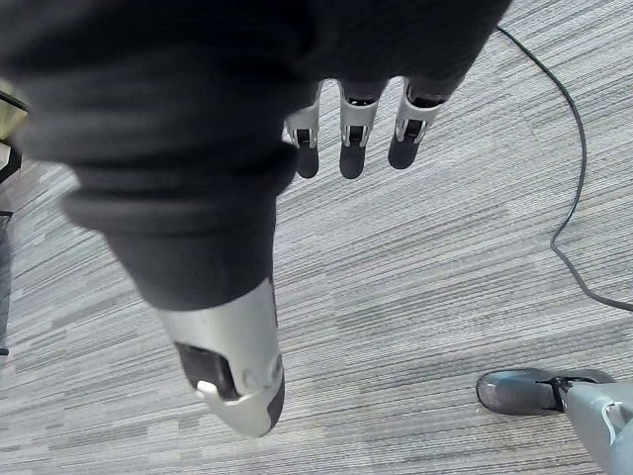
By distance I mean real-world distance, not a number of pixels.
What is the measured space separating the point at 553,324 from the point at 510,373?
0.349 ft

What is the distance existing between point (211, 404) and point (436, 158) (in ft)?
2.244

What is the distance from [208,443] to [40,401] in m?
0.796

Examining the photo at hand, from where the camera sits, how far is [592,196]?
0.510m

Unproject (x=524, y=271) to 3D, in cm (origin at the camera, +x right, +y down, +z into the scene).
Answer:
(37.8, 4.0, 52.1)

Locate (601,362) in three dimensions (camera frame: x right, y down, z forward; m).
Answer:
(0.445, 0.172, 0.444)

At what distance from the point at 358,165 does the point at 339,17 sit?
135 millimetres

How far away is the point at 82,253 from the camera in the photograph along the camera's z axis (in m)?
1.193

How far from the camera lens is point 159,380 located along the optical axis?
80.9cm

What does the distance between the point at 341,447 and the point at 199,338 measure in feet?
2.044

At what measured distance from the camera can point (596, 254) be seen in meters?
0.486

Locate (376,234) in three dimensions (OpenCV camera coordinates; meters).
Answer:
(0.148, -0.033, 0.650)

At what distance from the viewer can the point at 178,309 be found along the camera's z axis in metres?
0.060

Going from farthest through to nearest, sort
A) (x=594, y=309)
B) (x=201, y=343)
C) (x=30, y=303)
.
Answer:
(x=30, y=303), (x=594, y=309), (x=201, y=343)

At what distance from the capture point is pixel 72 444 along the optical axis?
89.1cm

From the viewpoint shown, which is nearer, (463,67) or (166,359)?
(463,67)

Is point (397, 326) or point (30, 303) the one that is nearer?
point (397, 326)

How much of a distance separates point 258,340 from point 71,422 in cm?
123.6

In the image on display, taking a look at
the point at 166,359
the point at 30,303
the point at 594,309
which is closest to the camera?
the point at 594,309

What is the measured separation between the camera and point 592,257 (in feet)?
1.597

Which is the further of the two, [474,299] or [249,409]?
[474,299]

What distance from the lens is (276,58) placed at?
49mm

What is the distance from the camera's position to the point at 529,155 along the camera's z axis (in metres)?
0.569
